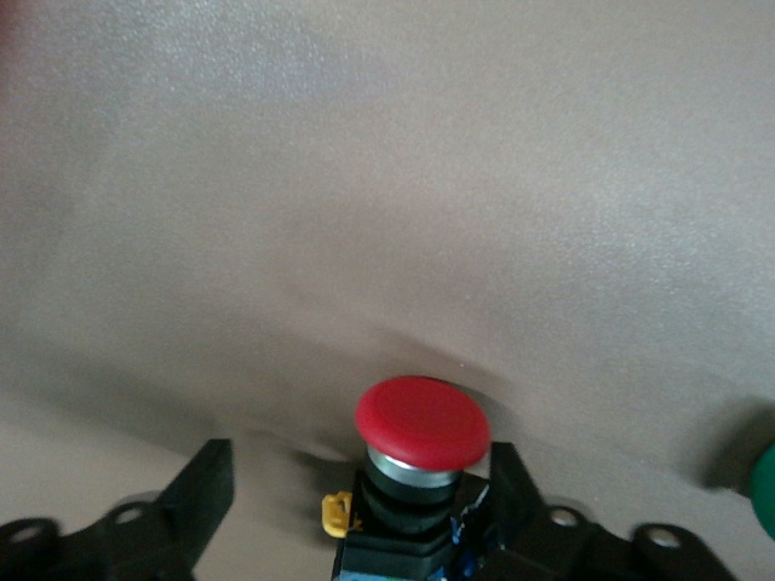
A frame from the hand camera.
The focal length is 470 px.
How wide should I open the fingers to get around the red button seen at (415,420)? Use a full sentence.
A gripper closing on the red button seen at (415,420) needs an opening of about 37 mm.
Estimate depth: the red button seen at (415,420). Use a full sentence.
The red button seen at (415,420) sits 129 mm from the camera.
